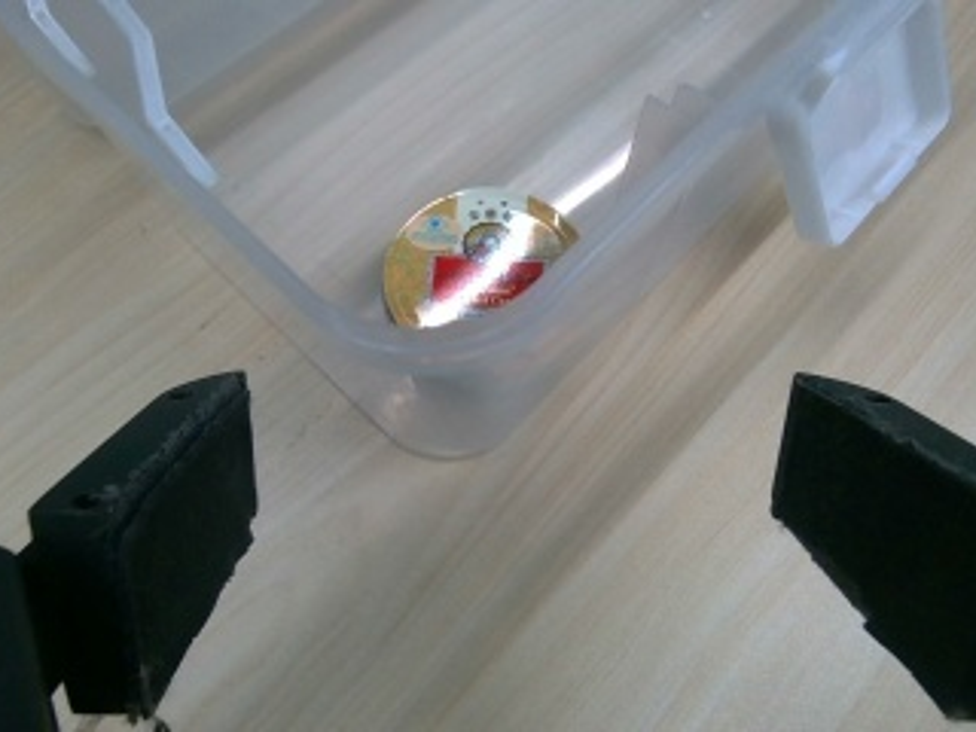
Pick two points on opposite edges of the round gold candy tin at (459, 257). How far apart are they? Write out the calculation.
Real size ≈ 6.6 cm
Opposite edges: (385, 295), (554, 210)
Size in the image = √((554 - 385)² + (295 - 210)²) = 189 px
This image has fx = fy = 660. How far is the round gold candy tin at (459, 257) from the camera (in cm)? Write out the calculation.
Depth = focal length × real size / size in the image = 660 × 6.6 / 189 = 23.0 cm
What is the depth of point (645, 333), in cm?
23.9
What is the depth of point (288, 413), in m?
0.231
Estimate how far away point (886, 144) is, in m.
0.201
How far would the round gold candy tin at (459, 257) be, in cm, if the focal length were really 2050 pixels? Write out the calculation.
Depth = focal length × real size / size in the image = 2050 × 6.6 / 189 = 71.6 cm
